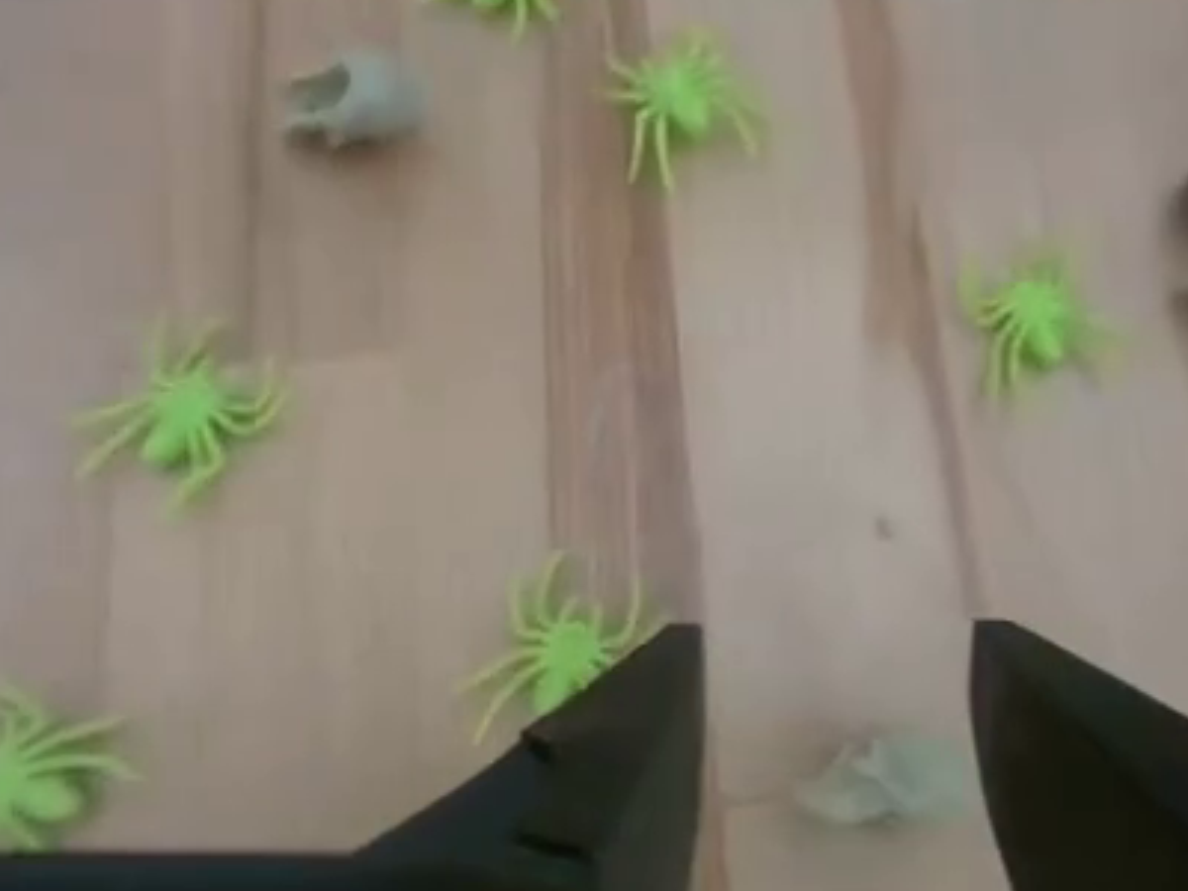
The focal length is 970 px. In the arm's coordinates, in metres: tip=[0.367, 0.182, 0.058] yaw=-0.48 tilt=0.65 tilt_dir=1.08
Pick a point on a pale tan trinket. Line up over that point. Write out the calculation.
Pale tan trinket: pixel (886, 779)
Where the gripper would land: (797, 696)
Error right in the picture ≈ 0.015 m
Error up in the picture ≈ -0.013 m
Picture right, in the arm's axes = (cos(yaw), sin(yaw)) = (cos(-0.48), sin(-0.48)) = (0.887, -0.462)
Picture up, in the arm's axes = (-sin(yaw), cos(yaw)) = (0.462, 0.887)
Move = error right × picture right + error up × picture up = 0.015 × (0.887, -0.462) + (-0.013) × (0.462, 0.887) = (0.007, -0.018) m
Goal = tip + move = (0.367, 0.182) + (0.007, -0.018) = (0.374, 0.164) m
Length of the move = √(0.007² + (-0.018)²) = 0.019 m
Lined up before the move (within 0.02 m)? 0.019 < 0.02, so yes
